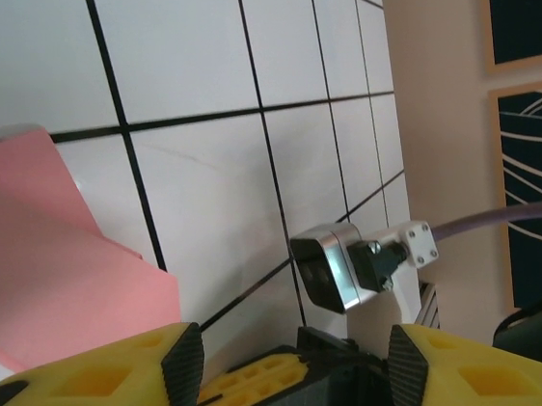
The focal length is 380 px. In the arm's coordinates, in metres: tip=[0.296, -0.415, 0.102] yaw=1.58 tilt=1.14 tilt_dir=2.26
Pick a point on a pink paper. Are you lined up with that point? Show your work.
Pink paper: pixel (66, 293)
Going straight down, the gripper lands at: (85, 312)
Error right in the image ≈ -0.008 m
Error up in the image ≈ 0.008 m
Image right, in the arm's axes = (cos(yaw), sin(yaw)) = (cos(1.58), sin(1.58)) = (-0.009, 1.000)
Image up, in the arm's axes = (-sin(yaw), cos(yaw)) = (-1.000, -0.009)
Move = error right · image right + error up · image up = -0.008 · (-0.009, 1.000) + 0.008 · (-1.000, -0.009) = (-0.008, -0.008) m
Target = tip + move = (0.296, -0.415) + (-0.008, -0.008) = (0.288, -0.423) m
Distance to move = √((-0.008)² + (-0.008)²) = 0.011 m
Lined up (within 0.02 m)? 0.011 < 0.02, so yes
